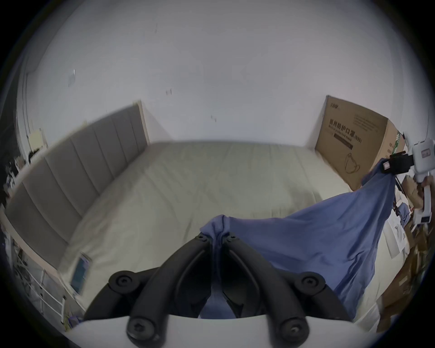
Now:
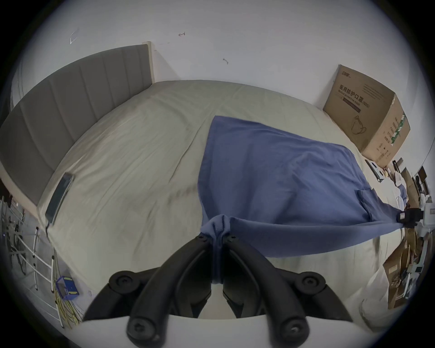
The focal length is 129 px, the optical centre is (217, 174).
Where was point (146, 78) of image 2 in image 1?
[140, 142]
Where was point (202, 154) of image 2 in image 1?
hidden
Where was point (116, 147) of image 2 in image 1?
[122, 240]
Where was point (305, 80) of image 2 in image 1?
[294, 124]
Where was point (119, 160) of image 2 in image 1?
[127, 255]
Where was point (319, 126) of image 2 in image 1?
[309, 183]
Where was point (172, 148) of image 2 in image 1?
[168, 250]
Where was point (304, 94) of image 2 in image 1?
[294, 138]
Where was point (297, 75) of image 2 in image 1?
[285, 120]
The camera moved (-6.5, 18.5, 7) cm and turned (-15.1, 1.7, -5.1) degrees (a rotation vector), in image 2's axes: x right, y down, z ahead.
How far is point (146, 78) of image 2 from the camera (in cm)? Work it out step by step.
Match in image 1: (140, 142)
Lens distortion: too large to triangulate
Depth ≈ 68.6 cm
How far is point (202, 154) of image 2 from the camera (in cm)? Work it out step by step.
Match in image 1: hidden, so can't triangulate
Depth ≈ 29.0 cm
